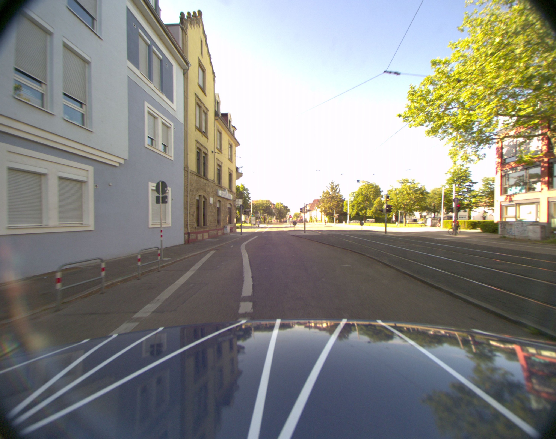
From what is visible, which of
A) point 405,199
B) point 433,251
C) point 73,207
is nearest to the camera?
point 73,207

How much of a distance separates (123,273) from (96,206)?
2.85 meters

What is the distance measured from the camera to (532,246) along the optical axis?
12.6m

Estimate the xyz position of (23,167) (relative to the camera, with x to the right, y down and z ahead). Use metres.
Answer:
(-6.79, -1.45, 5.19)

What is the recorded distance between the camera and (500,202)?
20121 mm

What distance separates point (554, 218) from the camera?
16.1m

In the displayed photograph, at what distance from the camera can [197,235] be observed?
14468mm

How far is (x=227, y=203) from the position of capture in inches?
854

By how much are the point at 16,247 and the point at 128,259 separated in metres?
3.47

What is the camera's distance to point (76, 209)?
6.58 meters

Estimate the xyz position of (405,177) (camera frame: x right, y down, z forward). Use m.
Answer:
(23.00, -8.08, 35.64)

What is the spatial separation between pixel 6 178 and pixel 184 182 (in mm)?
8102

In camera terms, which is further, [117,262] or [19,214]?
[117,262]

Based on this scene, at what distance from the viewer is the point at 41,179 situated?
5576 mm

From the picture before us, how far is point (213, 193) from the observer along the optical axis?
17660 mm

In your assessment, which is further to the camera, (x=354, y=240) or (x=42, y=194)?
(x=354, y=240)

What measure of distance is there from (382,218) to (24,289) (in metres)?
83.4

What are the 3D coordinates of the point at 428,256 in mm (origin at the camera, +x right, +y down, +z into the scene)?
(6100, 1428, 7984)

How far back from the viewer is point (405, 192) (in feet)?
109

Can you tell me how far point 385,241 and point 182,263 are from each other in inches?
505

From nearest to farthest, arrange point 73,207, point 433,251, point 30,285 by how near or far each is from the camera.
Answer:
point 30,285 → point 73,207 → point 433,251

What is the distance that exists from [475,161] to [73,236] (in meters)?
28.8
